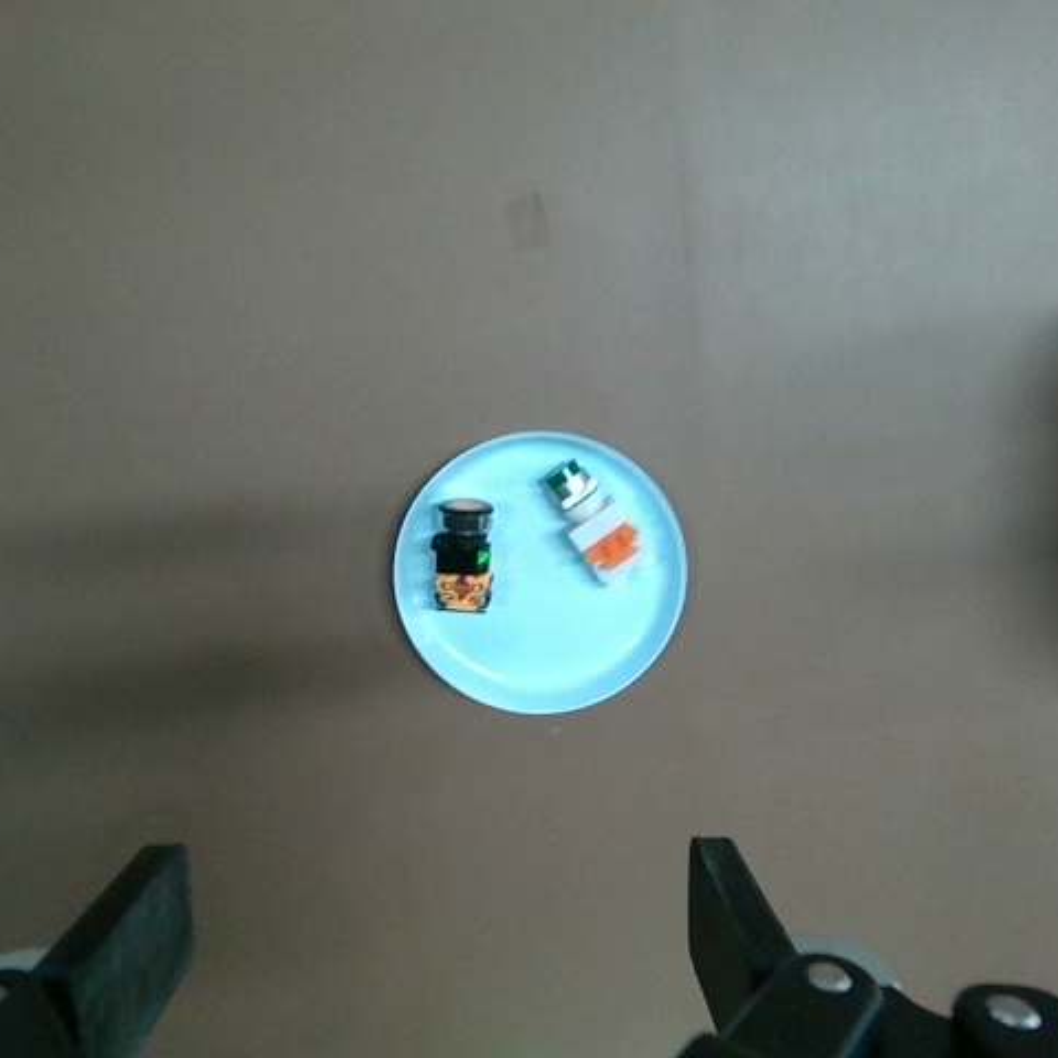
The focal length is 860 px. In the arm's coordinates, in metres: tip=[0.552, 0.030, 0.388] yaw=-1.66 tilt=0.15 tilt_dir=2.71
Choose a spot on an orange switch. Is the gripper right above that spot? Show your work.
Orange switch: pixel (609, 541)
Where the gripper would land: (512, 496)
Gap right in the image ~ 0.059 m
Gap up in the image ~ -0.024 m
Image right, in the arm's axes = (cos(yaw), sin(yaw)) = (cos(-1.66), sin(-1.66)) = (-0.089, -0.996)
Image up, in the arm's axes = (-sin(yaw), cos(yaw)) = (0.996, -0.089)
Move = gap right * image right + gap up * image up = 0.059 * (-0.089, -0.996) + (-0.024) * (0.996, -0.089) = (-0.029, -0.057) m
Goal = tip + move = (0.552, 0.030) + (-0.029, -0.057) = (0.523, -0.027) m
Distance to move = sqrt((-0.029)**2 + (-0.057)**2) = 0.064 m
Lined up (within 0.02 m)? 0.064 >= 0.02, so no
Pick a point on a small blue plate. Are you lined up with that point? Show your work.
Small blue plate: pixel (541, 662)
Where the gripper would land: (512, 496)
Gap right in the image ~ 0.016 m
Gap up in the image ~ -0.112 m
Image right, in the arm's axes = (cos(yaw), sin(yaw)) = (cos(-1.66), sin(-1.66)) = (-0.089, -0.996)
Image up, in the arm's axes = (-sin(yaw), cos(yaw)) = (0.996, -0.089)
Move = gap right * image right + gap up * image up = 0.016 * (-0.089, -0.996) + (-0.112) * (0.996, -0.089) = (-0.113, -0.006) m
Goal = tip + move = (0.552, 0.030) + (-0.113, -0.006) = (0.439, 0.024) m
Distance to move = sqrt((-0.113)**2 + (-0.006)**2) = 0.113 m
Lined up (within 0.02 m)? 0.113 >= 0.02, so no
